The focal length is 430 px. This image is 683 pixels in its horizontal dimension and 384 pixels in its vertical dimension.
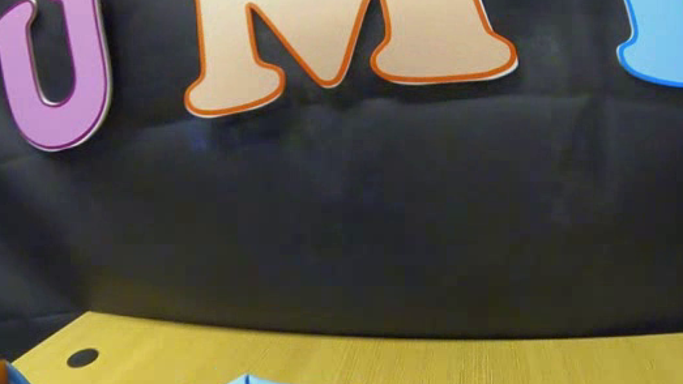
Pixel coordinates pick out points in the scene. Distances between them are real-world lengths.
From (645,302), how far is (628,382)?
0.12 metres

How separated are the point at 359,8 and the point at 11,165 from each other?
53.4 cm

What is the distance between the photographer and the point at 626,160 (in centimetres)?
36.0

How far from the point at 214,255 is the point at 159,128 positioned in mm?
195

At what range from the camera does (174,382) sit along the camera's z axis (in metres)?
0.42

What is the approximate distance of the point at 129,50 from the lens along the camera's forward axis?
45.1cm

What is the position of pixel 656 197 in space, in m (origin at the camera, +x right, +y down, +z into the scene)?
(0.338, -0.012, 0.358)

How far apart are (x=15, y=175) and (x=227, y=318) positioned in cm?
41.3

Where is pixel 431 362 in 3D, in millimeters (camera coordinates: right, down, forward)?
(102, 209, 416)

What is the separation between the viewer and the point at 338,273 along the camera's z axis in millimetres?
473

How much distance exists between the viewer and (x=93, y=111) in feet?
1.53

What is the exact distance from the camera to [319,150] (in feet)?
1.43

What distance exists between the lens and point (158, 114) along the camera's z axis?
46.7cm

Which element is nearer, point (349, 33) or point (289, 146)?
point (349, 33)

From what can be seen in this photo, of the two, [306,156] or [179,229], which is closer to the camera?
[306,156]

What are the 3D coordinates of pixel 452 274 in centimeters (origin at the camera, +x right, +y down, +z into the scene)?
(12.3, 10.0, 43.9)

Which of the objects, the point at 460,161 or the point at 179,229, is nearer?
the point at 460,161

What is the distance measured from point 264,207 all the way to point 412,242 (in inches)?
6.74

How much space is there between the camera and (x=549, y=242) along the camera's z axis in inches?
15.80

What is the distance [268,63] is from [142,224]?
29.6cm

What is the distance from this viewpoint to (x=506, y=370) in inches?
14.92
